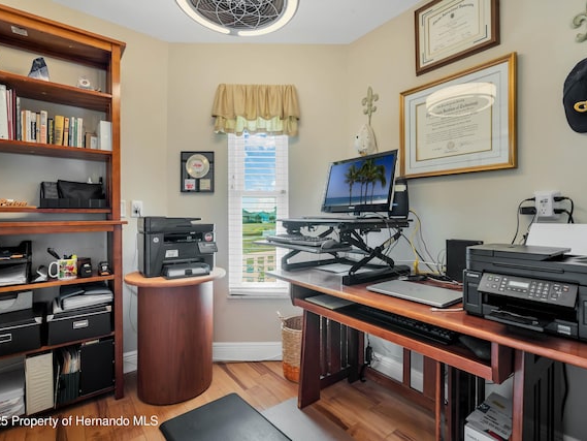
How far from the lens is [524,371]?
1.00m

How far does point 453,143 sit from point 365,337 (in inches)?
59.7

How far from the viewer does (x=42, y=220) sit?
6.82ft

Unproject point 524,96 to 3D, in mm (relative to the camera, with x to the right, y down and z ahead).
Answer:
(1177, -630, 1542)

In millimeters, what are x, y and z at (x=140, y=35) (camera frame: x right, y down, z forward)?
(-1177, -1428, 2410)

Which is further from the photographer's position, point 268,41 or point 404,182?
point 268,41

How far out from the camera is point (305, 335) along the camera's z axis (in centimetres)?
190

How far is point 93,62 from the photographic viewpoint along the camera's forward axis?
2220 millimetres

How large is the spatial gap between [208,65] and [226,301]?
194cm

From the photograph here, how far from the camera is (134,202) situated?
2.39 meters

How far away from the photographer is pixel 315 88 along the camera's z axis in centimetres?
257

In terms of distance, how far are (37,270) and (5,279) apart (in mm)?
299

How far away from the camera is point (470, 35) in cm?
174

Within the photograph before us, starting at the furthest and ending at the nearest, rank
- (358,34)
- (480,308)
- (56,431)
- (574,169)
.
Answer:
(358,34) > (56,431) > (574,169) > (480,308)

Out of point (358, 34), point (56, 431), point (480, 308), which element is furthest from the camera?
point (358, 34)

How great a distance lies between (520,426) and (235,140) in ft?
7.84

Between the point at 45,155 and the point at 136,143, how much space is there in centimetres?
57

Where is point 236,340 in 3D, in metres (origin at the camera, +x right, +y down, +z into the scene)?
(-0.47, 0.99, 2.57)

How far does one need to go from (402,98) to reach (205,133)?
1538mm

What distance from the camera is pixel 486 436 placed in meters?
1.19

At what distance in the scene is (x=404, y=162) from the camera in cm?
209

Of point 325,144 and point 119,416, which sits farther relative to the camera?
point 325,144
